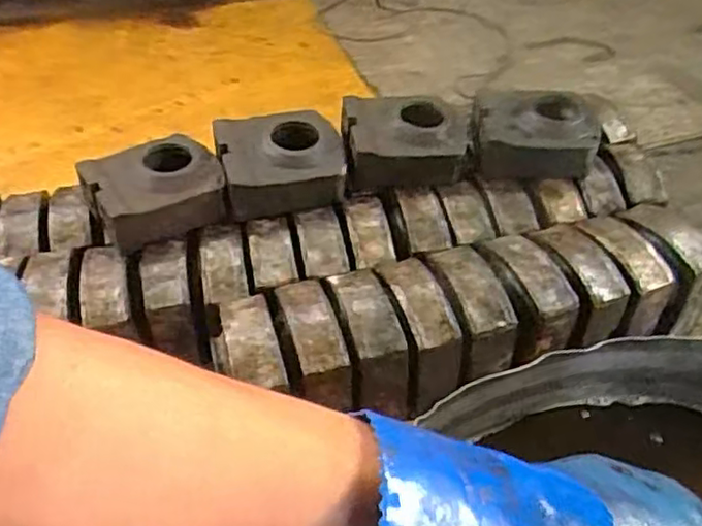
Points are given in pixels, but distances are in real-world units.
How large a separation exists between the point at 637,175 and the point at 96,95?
4.247ft

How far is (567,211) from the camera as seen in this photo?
1058mm

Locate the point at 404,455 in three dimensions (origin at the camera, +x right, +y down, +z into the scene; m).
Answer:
(0.023, 0.084, 0.300)

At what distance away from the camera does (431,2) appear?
2.058 m

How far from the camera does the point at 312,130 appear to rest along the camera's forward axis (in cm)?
107.6

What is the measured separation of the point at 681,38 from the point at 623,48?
0.178 metres

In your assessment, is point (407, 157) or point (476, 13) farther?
point (476, 13)

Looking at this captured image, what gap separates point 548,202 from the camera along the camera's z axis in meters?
1.059

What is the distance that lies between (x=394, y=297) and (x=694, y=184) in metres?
0.878

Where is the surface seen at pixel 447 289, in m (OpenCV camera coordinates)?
(0.132, 0.036, 0.938)

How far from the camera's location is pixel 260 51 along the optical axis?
1883mm

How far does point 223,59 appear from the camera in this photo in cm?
177.3

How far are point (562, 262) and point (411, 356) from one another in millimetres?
263

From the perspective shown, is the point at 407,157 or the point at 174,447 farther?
the point at 407,157

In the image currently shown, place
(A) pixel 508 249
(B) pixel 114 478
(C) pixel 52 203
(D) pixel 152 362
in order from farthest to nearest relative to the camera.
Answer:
(C) pixel 52 203, (A) pixel 508 249, (D) pixel 152 362, (B) pixel 114 478

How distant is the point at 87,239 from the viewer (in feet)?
3.464

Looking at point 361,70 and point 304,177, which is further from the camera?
point 361,70

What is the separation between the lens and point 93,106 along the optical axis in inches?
66.72

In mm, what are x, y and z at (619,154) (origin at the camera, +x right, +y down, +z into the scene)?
(446, -181, 1140)

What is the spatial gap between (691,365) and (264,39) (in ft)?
5.364

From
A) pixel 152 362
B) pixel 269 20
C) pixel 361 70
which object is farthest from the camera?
pixel 269 20

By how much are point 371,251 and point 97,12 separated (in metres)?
1.671

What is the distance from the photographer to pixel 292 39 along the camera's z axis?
75.93 inches
